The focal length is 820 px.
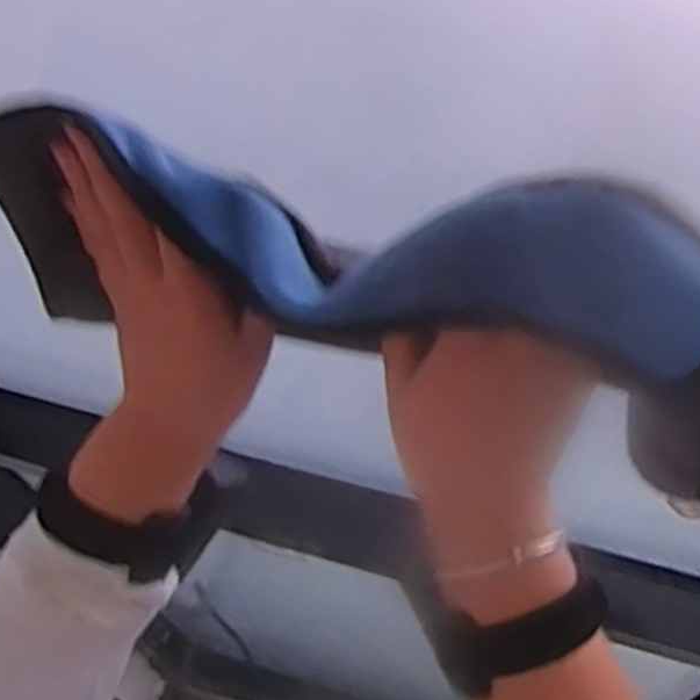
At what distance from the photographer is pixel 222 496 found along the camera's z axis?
1.484 feet

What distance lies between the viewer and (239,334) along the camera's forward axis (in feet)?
1.24

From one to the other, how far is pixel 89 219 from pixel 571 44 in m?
0.59

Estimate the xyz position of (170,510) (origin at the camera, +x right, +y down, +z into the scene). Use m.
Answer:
(-0.085, 0.076, 0.403)

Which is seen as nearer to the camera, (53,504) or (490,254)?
(490,254)

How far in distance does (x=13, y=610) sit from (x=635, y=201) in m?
0.32

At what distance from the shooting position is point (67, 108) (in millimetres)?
314

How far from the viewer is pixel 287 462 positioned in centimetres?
60.2

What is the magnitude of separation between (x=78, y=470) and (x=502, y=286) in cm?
22.7

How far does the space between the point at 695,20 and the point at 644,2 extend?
0.182 feet

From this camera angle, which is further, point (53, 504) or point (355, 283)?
point (53, 504)

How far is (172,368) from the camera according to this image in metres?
0.39

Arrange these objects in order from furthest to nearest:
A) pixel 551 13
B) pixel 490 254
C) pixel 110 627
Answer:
pixel 551 13
pixel 110 627
pixel 490 254

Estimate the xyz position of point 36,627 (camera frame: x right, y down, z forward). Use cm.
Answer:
(-13.8, 12.2, 38.3)

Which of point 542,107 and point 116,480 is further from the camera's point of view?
point 542,107

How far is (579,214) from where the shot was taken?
0.27m

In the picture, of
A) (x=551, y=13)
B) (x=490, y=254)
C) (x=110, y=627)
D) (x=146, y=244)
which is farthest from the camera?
(x=551, y=13)

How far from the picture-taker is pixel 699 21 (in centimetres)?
75.4

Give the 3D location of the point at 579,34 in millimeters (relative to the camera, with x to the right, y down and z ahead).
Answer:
(228, -313, 788)

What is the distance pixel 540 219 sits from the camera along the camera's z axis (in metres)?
0.28

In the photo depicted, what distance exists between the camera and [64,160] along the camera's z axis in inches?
13.80

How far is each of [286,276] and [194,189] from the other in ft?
0.18

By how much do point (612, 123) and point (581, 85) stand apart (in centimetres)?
5.5
